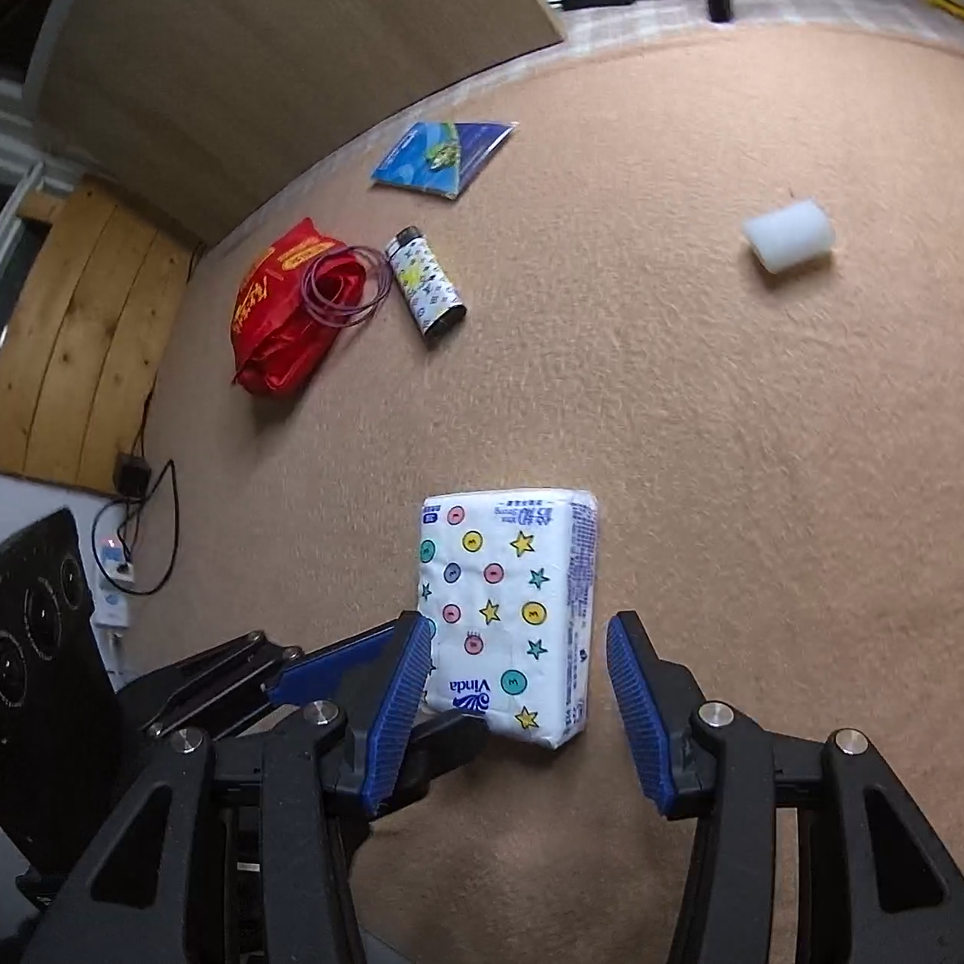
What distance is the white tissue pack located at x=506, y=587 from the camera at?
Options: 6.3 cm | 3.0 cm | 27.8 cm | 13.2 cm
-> 13.2 cm
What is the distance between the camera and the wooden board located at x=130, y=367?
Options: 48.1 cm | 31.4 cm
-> 48.1 cm
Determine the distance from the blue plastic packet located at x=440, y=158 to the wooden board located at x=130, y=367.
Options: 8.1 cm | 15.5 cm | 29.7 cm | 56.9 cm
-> 56.9 cm
